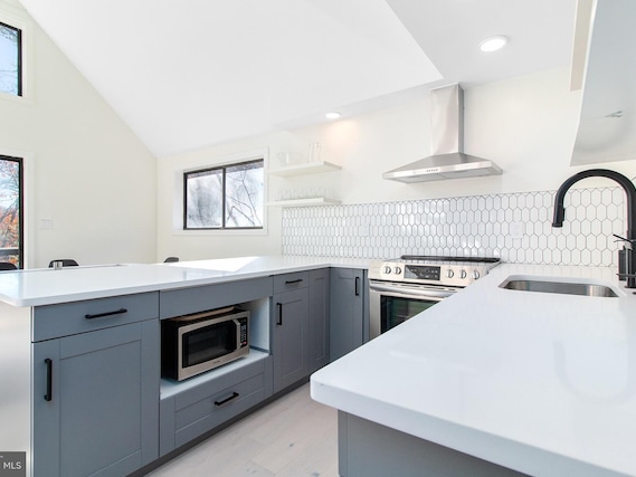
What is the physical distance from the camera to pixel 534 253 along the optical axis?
8.24 feet

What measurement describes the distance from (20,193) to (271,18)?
339cm

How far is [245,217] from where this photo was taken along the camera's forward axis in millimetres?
4346

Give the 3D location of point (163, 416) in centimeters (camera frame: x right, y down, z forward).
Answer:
(-73, 84, 165)

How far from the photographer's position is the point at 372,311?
2521 millimetres

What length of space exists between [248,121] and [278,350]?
8.41ft

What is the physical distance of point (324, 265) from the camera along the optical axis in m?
2.72

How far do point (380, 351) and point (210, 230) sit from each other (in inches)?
166

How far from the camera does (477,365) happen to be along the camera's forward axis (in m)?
0.57

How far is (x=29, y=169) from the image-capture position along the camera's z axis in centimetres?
387

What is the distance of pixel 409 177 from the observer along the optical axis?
264 centimetres

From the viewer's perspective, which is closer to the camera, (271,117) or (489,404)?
(489,404)

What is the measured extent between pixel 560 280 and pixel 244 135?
11.1 ft

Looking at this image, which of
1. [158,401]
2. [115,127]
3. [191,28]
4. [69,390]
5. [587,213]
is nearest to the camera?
[69,390]

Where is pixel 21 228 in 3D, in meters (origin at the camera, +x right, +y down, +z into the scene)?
(-3.33, -0.11, 3.87)

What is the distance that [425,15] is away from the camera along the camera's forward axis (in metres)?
1.72

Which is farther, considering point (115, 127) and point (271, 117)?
point (115, 127)

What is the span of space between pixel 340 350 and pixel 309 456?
1.01 metres

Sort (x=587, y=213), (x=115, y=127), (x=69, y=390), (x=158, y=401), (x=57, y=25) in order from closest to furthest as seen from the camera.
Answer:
(x=69, y=390) → (x=158, y=401) → (x=587, y=213) → (x=57, y=25) → (x=115, y=127)

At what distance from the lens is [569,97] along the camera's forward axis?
7.84 feet

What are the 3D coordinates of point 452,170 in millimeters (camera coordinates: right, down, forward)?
(900, -460, 2423)

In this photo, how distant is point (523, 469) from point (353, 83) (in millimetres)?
2986

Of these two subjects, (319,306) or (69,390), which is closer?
(69,390)
